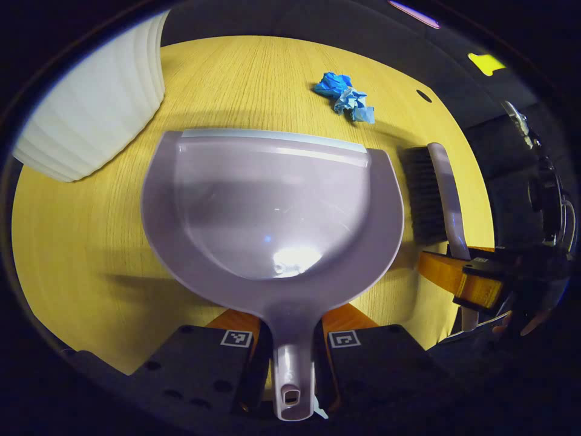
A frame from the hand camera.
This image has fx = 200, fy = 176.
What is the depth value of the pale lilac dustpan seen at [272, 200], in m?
about 0.158 m

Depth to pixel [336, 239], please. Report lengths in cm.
about 16.1 cm

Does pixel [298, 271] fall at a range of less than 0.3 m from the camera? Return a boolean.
true

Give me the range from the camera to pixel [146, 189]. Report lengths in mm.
about 112 mm

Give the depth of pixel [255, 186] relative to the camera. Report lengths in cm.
about 15.7 cm

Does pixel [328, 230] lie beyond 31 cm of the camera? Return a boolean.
false

